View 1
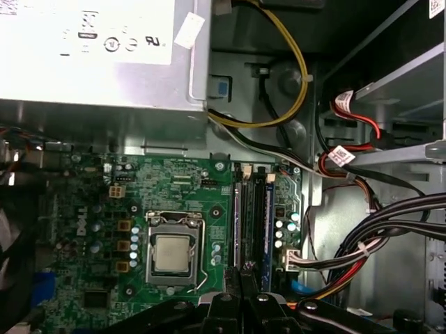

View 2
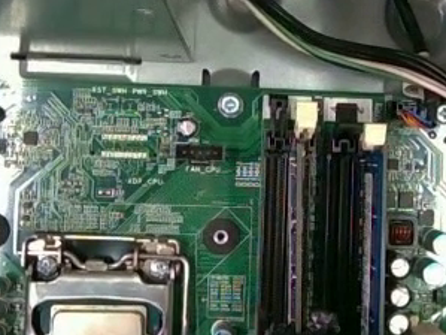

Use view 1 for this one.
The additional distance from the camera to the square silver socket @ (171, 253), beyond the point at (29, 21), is 13.3 cm.
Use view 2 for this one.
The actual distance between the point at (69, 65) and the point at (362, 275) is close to 11.7 cm.
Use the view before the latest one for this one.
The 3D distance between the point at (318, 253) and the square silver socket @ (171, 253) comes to 14.5 cm.
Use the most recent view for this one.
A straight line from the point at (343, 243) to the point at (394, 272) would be 2.0 cm long.
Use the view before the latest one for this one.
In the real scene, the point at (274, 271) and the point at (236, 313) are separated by 16.3 cm, point to point.
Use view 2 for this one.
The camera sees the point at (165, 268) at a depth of 19.6 cm.
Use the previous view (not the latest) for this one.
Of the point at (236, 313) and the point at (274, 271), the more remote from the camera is the point at (274, 271).
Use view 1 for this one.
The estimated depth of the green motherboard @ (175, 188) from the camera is 25.6 cm.
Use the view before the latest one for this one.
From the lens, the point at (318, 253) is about 27.5 cm away.
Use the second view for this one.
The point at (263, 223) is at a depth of 19.5 cm.
